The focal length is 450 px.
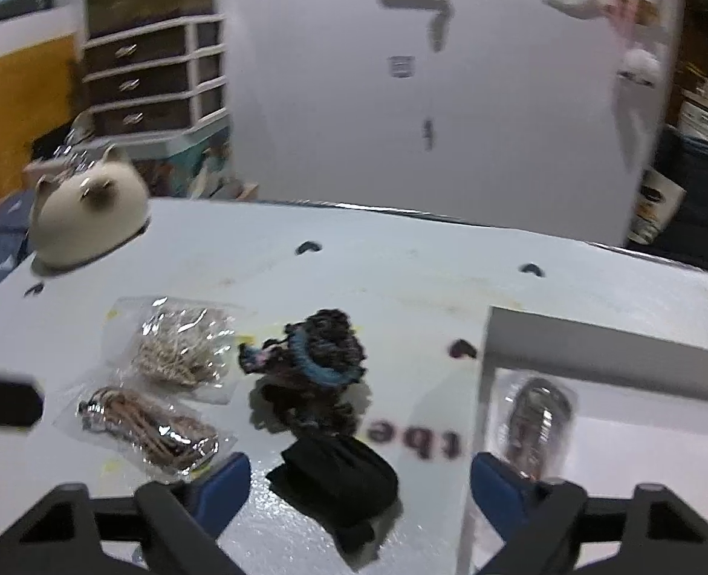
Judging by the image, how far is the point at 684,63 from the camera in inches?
87.63

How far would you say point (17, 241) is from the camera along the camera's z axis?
2.495ft

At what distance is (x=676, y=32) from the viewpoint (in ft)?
2.60

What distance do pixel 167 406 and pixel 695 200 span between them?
1.40m

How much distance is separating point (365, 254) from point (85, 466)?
14.27 inches

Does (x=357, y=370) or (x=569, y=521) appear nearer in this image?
(x=569, y=521)

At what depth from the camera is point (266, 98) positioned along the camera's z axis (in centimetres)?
115.7

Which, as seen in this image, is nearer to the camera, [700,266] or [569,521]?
[569,521]

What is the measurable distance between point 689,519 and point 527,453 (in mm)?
233

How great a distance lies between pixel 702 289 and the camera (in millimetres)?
475

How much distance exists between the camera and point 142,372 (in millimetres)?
348

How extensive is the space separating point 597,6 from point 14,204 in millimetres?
1446

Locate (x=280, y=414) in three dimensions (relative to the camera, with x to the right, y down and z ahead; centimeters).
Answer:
(-5.4, 9.2, 31.6)

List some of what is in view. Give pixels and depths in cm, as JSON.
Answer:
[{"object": "folded black cloth", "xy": [340, 482], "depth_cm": 24.0}, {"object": "white box", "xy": [626, 364], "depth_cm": 33.5}]

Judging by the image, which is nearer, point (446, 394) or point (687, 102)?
point (446, 394)

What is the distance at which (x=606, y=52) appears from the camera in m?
0.87

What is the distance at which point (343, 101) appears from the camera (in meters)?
1.12

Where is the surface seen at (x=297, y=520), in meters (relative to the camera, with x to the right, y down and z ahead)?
(-0.037, 0.144, 0.251)
